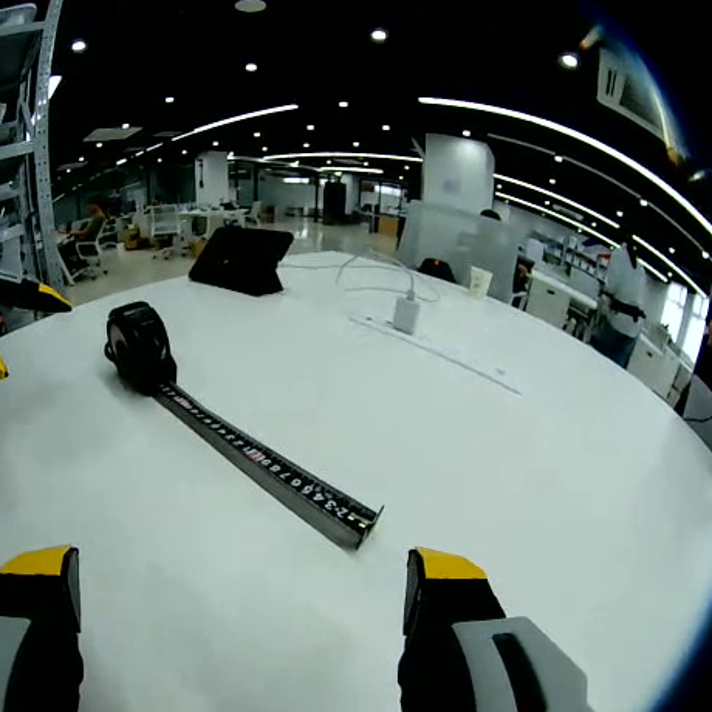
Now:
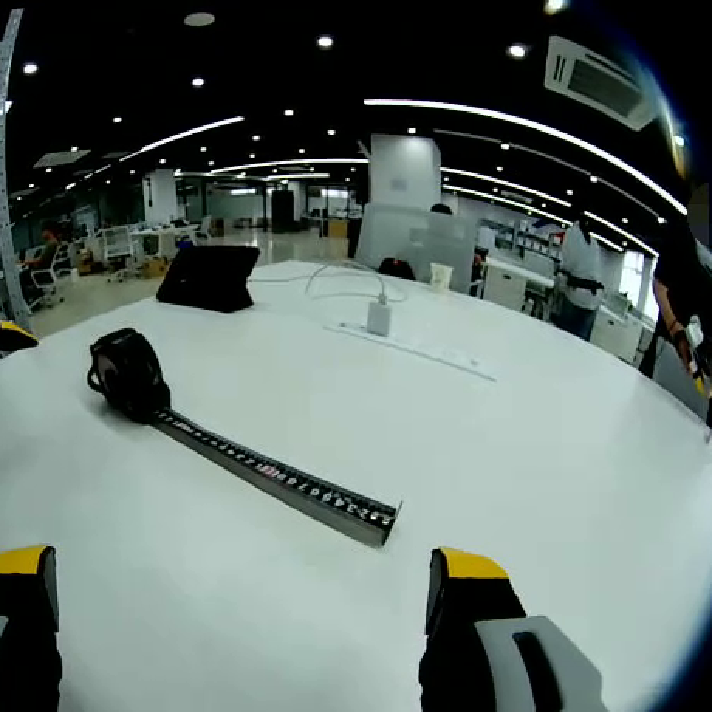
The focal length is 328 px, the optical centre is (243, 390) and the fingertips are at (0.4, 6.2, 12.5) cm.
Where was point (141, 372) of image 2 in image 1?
[149, 345]
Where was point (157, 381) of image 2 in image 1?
[164, 355]
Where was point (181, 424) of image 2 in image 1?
[181, 400]
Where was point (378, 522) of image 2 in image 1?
[354, 524]
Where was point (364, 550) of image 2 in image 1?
[338, 551]
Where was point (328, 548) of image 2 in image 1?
[300, 543]
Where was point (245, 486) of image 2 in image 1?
[231, 469]
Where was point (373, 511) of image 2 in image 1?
[352, 512]
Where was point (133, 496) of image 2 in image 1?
[122, 464]
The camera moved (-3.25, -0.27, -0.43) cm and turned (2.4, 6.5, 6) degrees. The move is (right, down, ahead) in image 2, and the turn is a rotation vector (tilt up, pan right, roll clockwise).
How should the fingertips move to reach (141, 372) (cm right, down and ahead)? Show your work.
In image 1: (149, 345)
Lens distortion: small
With the camera's turn undone = (149, 345) rotated by (-2.4, -6.5, -6) degrees = (104, 370)
Shift in x = 104 - 141 = -37 px
Pixels from centre = 104 - 243 = -139 px
Depth = (focal length * move right - pixels from centre * move ahead) / shift = (328 * (-3.25) - (-139) * (-0.43)) / (-37) = (-1066 - 59.77) / (-37) = -1125.77 / (-37) = 30.4 cm
Right of the camera ~ -9.8 cm
Down from the camera ~ -1.8 cm
Offset = (right, down, depth) - fingertips = (-9.8, -1.8, 30.4) - (0.4, 6.2, 12.5) = (-10.2, -8.0, 17.9) cm
Between the fingers? no
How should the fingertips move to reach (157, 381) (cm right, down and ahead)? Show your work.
In image 1: (164, 355)
Lens distortion: small
With the camera's turn undone = (164, 355) rotated by (-2.4, -6.5, -6) degrees = (121, 379)
Shift in x = 121 - 157 = -36 px
Pixels from centre = 121 - 243 = -122 px
Depth = (focal length * move right - pixels from centre * move ahead) / shift = (328 * (-3.25) - (-122) * (-0.43)) / (-36) = (-1066 - 52.46) / (-36) = -1118.46 / (-36) = 31.1 cm
Right of the camera ~ -8.4 cm
Down from the camera ~ -0.9 cm
Offset = (right, down, depth) - fingertips = (-8.4, -0.9, 31.1) - (0.4, 6.2, 12.5) = (-8.8, -7.1, 18.6) cm
Between the fingers? no
